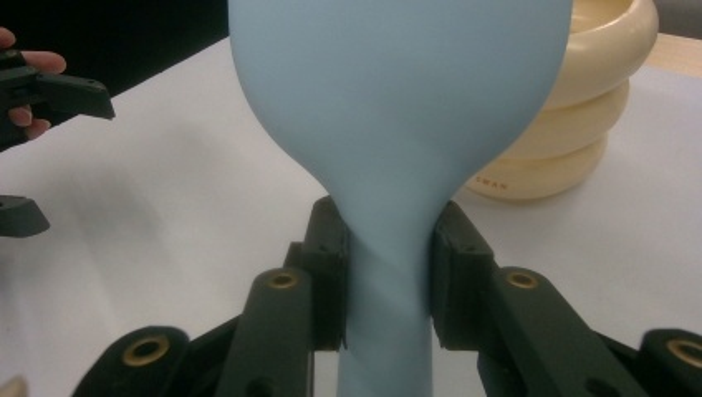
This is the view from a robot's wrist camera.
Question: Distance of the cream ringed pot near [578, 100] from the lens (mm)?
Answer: 163

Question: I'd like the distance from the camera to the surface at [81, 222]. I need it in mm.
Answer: 281

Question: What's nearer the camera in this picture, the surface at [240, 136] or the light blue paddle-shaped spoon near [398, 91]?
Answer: light blue paddle-shaped spoon near [398, 91]

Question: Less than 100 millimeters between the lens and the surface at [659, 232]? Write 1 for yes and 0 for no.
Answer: 0

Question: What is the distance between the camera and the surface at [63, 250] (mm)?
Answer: 264

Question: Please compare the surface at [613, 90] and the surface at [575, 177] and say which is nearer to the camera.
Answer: surface at [613, 90]

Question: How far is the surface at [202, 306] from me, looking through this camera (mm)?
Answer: 213

